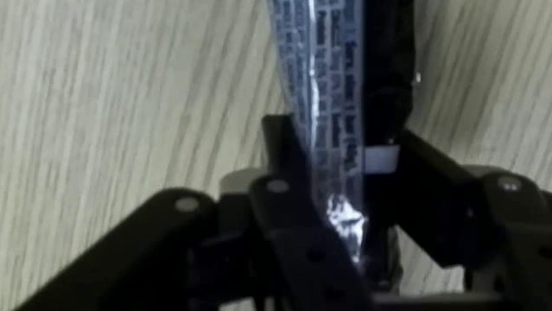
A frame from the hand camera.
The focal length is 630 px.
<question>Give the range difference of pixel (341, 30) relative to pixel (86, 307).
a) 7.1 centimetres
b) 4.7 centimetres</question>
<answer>b) 4.7 centimetres</answer>
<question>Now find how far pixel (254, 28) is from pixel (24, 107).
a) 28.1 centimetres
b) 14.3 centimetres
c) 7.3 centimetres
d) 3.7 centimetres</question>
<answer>c) 7.3 centimetres</answer>
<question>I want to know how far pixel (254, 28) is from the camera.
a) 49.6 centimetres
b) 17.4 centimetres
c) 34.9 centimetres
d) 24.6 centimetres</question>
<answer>b) 17.4 centimetres</answer>
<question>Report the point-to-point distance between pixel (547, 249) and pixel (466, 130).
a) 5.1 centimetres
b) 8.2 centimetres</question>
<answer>b) 8.2 centimetres</answer>
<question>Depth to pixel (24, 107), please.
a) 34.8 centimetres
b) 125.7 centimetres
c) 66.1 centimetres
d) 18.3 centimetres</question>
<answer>d) 18.3 centimetres</answer>
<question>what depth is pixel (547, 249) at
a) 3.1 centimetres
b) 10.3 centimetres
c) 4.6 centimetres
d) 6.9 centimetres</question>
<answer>b) 10.3 centimetres</answer>
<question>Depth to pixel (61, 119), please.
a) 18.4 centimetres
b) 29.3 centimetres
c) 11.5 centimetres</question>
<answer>a) 18.4 centimetres</answer>
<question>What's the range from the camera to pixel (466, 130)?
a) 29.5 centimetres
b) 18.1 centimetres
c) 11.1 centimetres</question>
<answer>b) 18.1 centimetres</answer>
